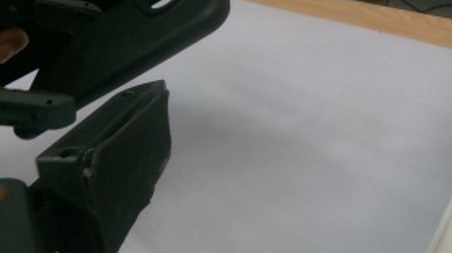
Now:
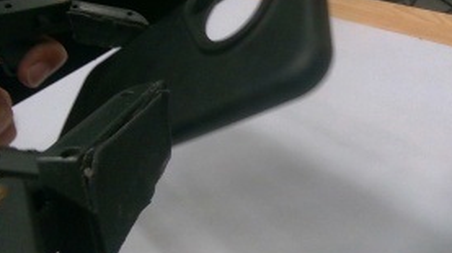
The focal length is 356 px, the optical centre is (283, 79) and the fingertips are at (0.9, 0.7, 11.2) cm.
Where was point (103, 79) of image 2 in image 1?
[64, 54]
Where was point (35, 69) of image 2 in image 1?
[3, 48]
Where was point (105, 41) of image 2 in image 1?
[64, 26]
